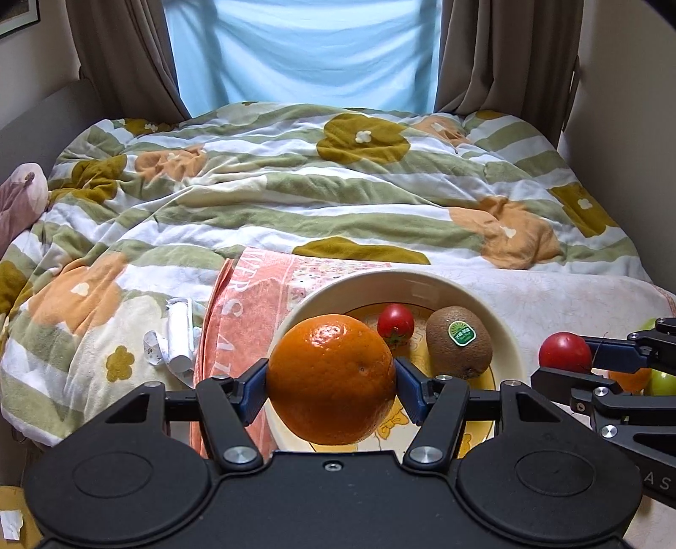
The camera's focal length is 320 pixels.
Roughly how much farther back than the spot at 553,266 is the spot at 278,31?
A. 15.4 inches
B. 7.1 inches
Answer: A. 15.4 inches
